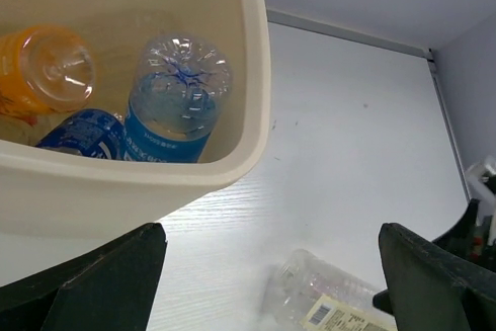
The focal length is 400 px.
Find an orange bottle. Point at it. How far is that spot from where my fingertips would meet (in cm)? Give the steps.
Where the fingertips would meet: pixel (270, 230), depth ≈ 14.9 cm
Orange bottle: pixel (34, 70), depth ≈ 27.4 cm
Ahead = object depth - fingertip depth = 27.4 - 14.9 = 12.5 cm
Right of the fingertips ≈ -17.0 cm
Down from the fingertips ≈ -9.8 cm
Total distance = √(ahead² + right² + down²) = √(12.5² + (-17.0)² + (-9.8)²) = 23.3 cm
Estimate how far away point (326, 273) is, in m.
0.58
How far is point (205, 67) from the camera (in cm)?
26.4
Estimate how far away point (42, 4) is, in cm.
32.8
